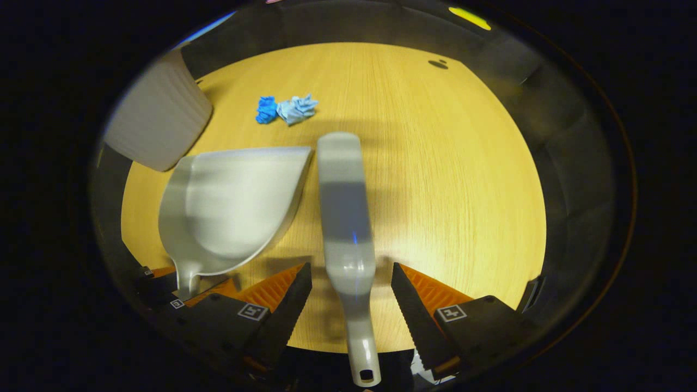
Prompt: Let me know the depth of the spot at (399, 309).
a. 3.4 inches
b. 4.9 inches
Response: b

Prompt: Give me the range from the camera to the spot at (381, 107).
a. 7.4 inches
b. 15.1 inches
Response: a

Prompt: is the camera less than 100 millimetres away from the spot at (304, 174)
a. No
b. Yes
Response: a

